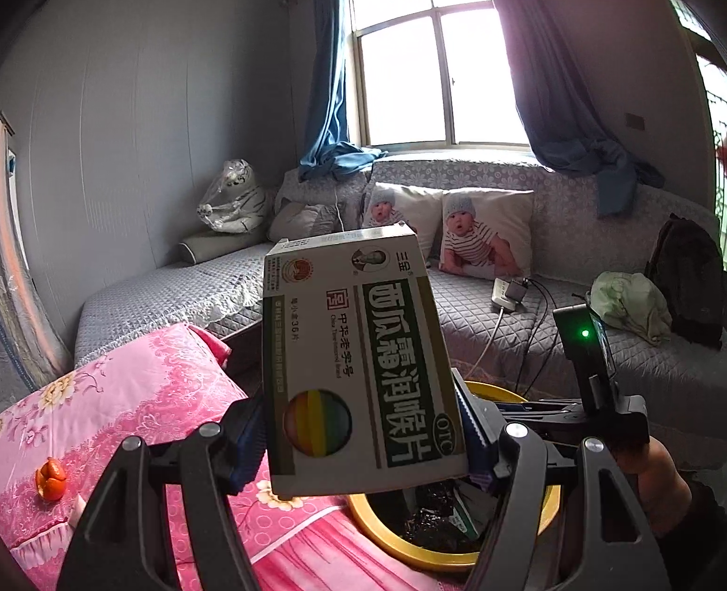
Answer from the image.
> Am I right that pixel <148, 169> is closer to the camera than pixel <464, 395>, or not? (Y/N)
N.
> Am I right that pixel <470, 521> is closer to the camera than pixel <470, 375>, or not? (Y/N)
Y.
> Am I right that pixel <416, 180> is closer to the camera than pixel <534, 204>, or not? (Y/N)
N.
> Report the depth value at pixel <459, 216>. (Unit: m)
1.087 m.
